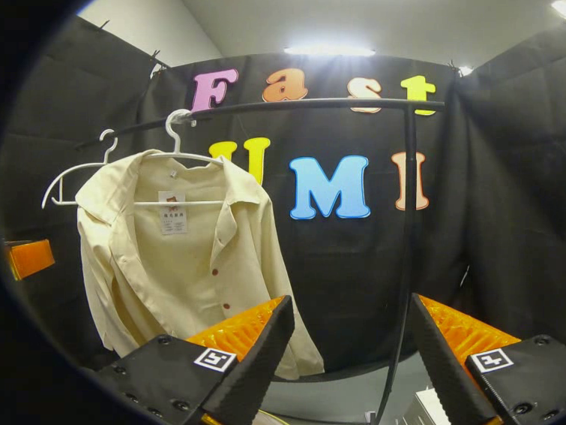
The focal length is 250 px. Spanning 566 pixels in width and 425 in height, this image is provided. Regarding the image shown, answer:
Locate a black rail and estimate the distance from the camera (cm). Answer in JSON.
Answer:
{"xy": [292, 106], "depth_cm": 35.2}

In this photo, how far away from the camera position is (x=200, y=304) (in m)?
0.474

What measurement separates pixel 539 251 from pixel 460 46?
2.593 metres

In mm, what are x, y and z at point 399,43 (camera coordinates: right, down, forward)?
(1091, -2106, 1764)

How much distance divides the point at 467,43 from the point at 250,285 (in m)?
2.992

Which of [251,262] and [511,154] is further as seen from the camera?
[511,154]

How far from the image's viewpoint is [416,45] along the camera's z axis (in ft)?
5.565

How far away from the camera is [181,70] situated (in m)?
1.112

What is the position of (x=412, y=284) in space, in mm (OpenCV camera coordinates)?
(592, 406, 977)

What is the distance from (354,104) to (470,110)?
3.092ft

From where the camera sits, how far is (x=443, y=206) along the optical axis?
2.913 feet

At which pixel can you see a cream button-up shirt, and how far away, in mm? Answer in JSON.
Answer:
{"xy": [180, 259], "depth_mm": 444}

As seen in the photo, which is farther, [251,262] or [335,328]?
[335,328]

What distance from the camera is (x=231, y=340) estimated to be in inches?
3.89

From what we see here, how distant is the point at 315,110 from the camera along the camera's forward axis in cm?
100.9

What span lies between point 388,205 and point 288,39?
8.092 feet

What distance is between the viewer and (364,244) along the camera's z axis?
97.9 centimetres

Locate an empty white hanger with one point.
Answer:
(76, 177)

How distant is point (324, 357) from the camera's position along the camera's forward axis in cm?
104.0

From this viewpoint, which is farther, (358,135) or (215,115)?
(358,135)
